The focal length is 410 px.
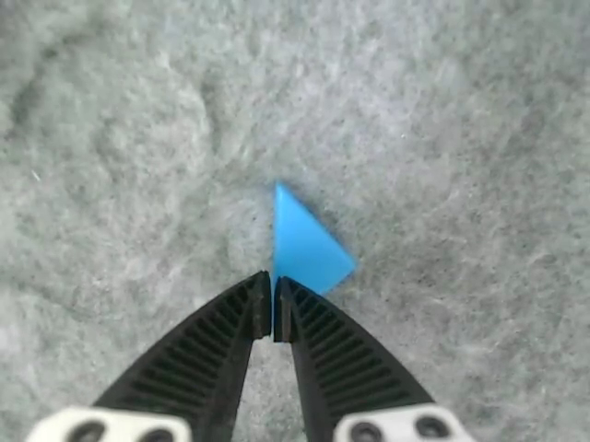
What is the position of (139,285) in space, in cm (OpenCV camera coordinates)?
(-5.0, 2.0, 12.7)

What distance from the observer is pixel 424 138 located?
0.123m

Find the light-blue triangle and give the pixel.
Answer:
(304, 243)

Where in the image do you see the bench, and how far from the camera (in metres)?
(461, 110), 0.122 metres

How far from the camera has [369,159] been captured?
123 mm

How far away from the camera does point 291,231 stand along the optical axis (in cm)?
12.2

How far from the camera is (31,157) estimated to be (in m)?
0.113

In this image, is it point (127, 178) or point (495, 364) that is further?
point (495, 364)

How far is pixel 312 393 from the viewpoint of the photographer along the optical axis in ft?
0.283

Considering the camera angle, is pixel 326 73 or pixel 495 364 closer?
pixel 326 73

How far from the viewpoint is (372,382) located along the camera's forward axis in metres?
0.086

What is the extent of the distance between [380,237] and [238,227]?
44 mm

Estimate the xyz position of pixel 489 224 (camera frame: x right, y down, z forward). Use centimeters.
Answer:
(5.9, 0.1, 13.3)

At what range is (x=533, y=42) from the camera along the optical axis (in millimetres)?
119

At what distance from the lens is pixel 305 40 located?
112 mm

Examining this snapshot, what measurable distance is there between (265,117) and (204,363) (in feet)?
0.217

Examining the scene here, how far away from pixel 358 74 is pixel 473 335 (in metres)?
0.095

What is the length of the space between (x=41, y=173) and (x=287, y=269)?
7.3 cm

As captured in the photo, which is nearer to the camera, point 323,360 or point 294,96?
point 323,360
